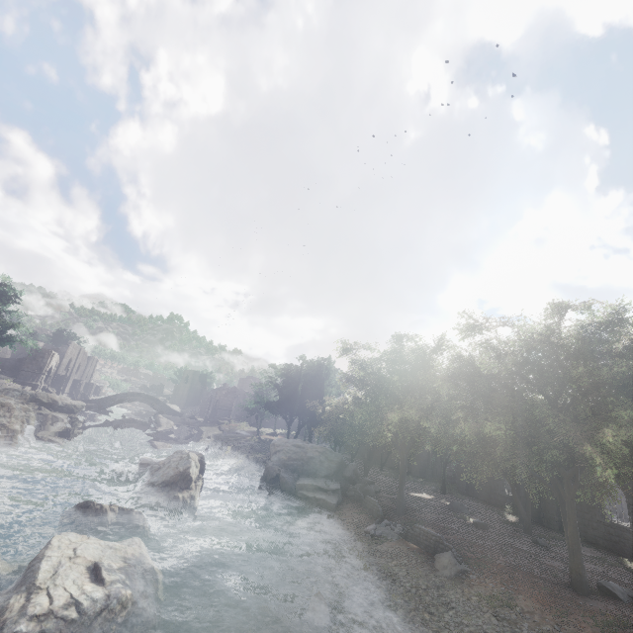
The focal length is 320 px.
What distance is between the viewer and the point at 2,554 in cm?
1255

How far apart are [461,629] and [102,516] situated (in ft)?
51.4

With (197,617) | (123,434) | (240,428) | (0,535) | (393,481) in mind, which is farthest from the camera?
(240,428)

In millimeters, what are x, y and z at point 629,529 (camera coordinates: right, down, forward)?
(19797, 13479, 20016)

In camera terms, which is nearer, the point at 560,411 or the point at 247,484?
the point at 560,411

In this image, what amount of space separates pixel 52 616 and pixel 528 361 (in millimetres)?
17622

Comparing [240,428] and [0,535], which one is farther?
[240,428]

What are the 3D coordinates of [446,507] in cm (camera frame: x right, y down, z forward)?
(985, 1449, 2397)

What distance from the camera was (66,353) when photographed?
6072 centimetres

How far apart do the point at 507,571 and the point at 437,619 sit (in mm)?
4869

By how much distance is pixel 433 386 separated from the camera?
1880cm

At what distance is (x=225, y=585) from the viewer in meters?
13.1

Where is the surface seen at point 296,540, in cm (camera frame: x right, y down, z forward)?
(-114, 1260, 1780)

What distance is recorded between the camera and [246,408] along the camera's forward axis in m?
48.8

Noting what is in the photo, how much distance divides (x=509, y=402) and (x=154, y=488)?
20848 mm

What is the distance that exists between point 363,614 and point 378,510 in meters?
8.84

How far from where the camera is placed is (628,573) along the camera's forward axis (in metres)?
16.4

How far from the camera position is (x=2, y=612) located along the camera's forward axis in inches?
320

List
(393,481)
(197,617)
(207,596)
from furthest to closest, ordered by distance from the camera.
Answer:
(393,481), (207,596), (197,617)

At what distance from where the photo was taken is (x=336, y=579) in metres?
13.7

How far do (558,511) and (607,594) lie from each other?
13.3 meters

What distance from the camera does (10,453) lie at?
2458 centimetres

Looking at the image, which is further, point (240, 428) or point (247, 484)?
point (240, 428)
